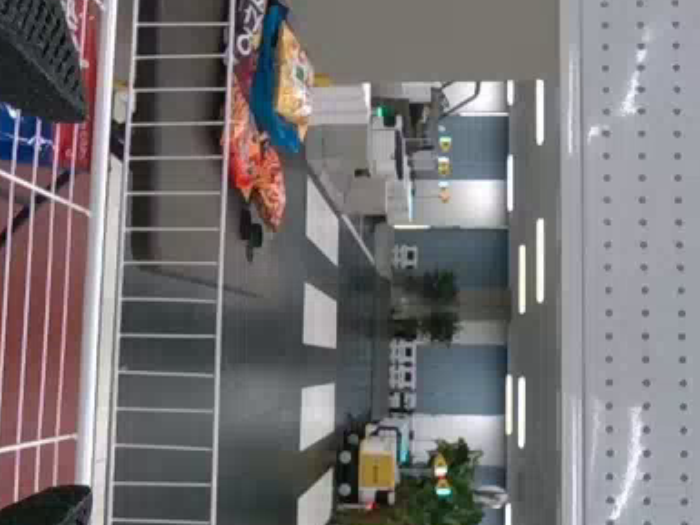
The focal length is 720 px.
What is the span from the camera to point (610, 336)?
1.566 ft

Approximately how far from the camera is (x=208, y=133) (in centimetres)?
133.9

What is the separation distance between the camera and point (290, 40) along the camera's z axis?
62.09 inches

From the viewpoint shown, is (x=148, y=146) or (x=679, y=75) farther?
(x=148, y=146)

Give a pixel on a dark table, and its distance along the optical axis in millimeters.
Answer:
(173, 106), 1184 millimeters

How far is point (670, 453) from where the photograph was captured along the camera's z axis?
0.460 metres

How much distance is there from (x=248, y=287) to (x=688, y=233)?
4.143ft

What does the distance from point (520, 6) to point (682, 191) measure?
153.3 cm

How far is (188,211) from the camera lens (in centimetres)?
124.2

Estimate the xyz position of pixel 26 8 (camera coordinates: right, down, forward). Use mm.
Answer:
(-60, -47, 136)

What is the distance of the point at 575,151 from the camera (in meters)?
0.494

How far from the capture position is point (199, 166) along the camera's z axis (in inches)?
50.76

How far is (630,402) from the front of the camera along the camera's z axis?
1.532ft

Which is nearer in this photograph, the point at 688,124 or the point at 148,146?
the point at 688,124

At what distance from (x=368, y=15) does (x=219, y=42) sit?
2.227 ft

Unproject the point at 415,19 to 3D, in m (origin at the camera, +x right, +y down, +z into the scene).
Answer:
(0.178, -0.655, 1.957)

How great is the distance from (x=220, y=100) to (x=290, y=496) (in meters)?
4.541

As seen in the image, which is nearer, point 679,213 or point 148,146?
point 679,213
